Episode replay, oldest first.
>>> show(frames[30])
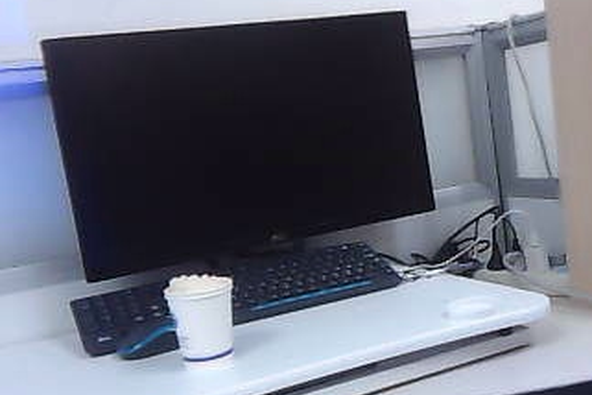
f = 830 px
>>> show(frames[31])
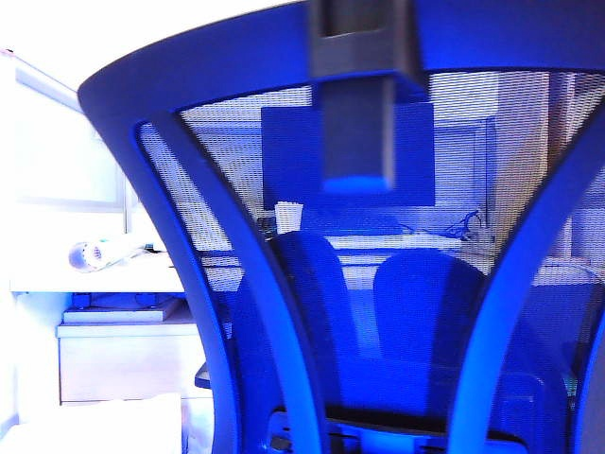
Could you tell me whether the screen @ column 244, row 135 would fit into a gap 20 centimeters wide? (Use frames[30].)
No.
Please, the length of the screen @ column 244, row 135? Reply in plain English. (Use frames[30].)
From one end to the other, the screen @ column 244, row 135 is roughly 53.4 centimeters.
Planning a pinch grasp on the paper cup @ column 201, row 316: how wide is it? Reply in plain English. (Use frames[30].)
The paper cup @ column 201, row 316 is roughly 6.3 centimeters across.
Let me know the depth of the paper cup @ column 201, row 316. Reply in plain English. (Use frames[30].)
The paper cup @ column 201, row 316 appears at a camera distance of 90.5 centimeters.
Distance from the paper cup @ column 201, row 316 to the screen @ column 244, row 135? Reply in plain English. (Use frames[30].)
The straight-line distance between the screen @ column 244, row 135 and the paper cup @ column 201, row 316 is 36.7 centimeters.
